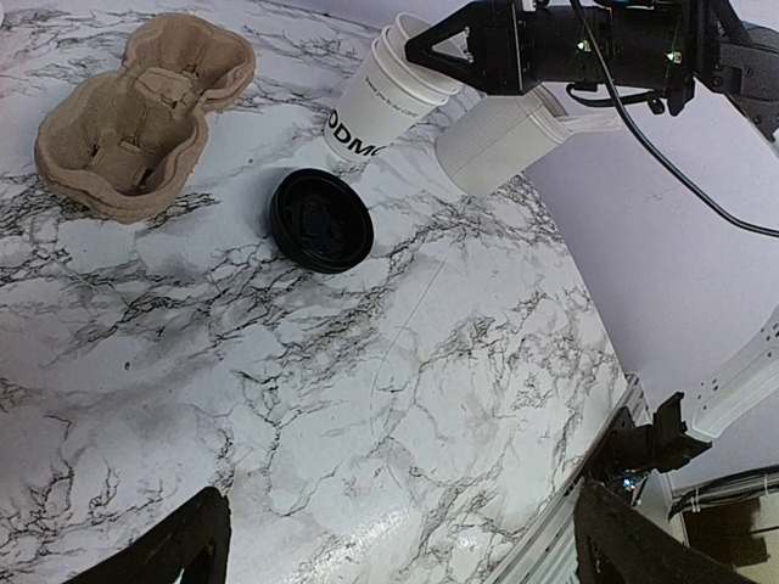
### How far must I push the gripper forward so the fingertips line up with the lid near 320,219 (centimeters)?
27.3 centimeters

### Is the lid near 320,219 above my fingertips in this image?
yes

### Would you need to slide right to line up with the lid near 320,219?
no

